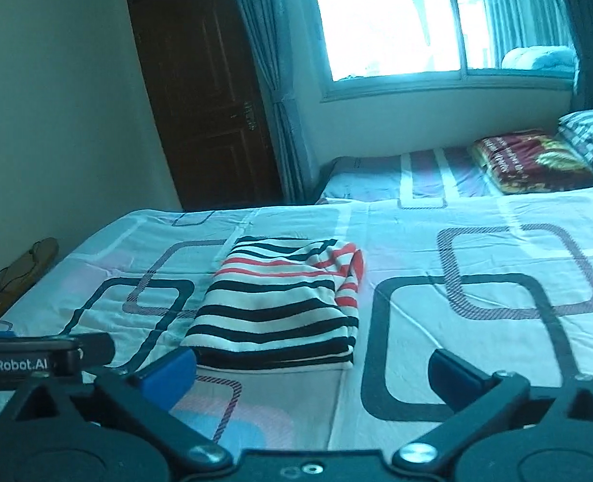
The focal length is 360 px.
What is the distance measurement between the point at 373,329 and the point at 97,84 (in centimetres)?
234.4

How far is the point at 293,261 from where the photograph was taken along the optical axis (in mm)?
565

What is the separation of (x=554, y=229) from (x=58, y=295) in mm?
1037

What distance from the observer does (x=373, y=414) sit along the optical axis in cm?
33.7

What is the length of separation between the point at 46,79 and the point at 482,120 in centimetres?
258.0

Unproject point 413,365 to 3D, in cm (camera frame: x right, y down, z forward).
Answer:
(13.4, 14.3, 38.1)

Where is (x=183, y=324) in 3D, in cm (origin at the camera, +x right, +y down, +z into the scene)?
(-18.3, 13.2, 54.7)

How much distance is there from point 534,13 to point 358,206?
3.376 meters

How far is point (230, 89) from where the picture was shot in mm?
2203

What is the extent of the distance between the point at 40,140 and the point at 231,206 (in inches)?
57.14

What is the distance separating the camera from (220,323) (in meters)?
0.453

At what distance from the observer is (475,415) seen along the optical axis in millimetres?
66

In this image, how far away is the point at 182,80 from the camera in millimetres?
2244

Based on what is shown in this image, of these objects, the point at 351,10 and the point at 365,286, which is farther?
the point at 351,10

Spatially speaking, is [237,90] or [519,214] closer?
[519,214]

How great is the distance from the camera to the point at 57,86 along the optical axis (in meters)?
1.636

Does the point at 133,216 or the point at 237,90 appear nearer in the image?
the point at 133,216

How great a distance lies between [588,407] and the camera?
61mm

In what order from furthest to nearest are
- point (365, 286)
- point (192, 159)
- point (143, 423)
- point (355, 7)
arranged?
point (192, 159), point (355, 7), point (365, 286), point (143, 423)

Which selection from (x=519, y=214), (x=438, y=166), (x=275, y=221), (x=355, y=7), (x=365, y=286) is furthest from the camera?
(x=355, y=7)

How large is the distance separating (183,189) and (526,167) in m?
2.309

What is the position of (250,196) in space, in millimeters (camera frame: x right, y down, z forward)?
(-329, -319, 2540)

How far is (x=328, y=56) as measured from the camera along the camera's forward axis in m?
2.011
